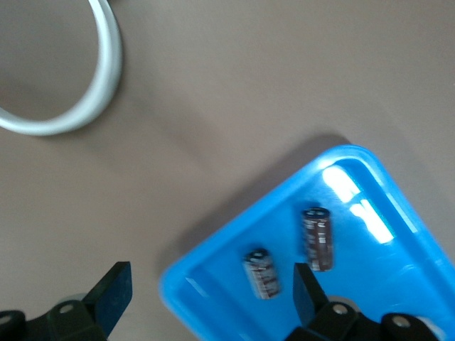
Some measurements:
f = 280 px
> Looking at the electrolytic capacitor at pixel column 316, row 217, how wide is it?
2.6 centimeters
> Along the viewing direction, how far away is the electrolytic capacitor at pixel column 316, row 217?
27.5 centimeters
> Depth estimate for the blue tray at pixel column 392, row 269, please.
31.3 centimeters
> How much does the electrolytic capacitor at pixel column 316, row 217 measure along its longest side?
6.6 centimeters
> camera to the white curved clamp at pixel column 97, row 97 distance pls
25.4 centimeters
